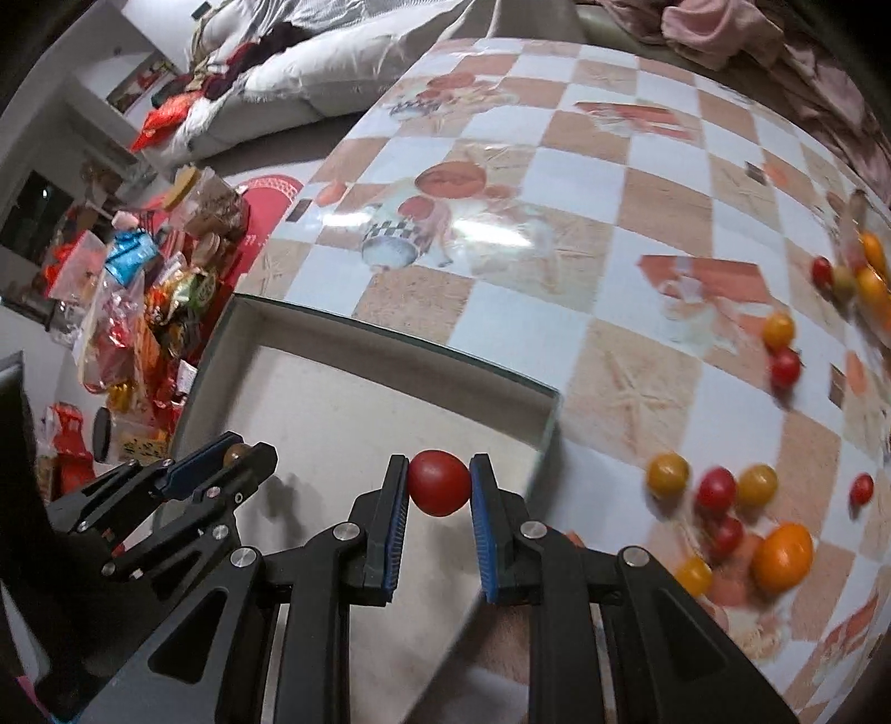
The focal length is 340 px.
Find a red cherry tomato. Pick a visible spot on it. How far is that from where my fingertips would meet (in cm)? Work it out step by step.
Where the fingertips would meet: at (440, 474), depth ≈ 12.9 cm
Red cherry tomato: at (438, 482), depth ≈ 10.8 cm
Ahead = object depth - fingertip depth = 10.8 - 12.9 = -2.1 cm
Right of the fingertips ≈ -0.1 cm
Down from the fingertips ≈ -0.3 cm
Distance = sqrt(ahead^2 + right^2 + down^2) = sqrt((-2.1)^2 + (-0.1)^2 + (-0.3)^2) = 2.1 cm
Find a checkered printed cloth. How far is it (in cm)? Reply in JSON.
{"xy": [501, 234], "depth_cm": 18.8}
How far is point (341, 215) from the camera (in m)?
0.23
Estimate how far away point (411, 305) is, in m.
0.19
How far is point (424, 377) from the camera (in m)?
0.17
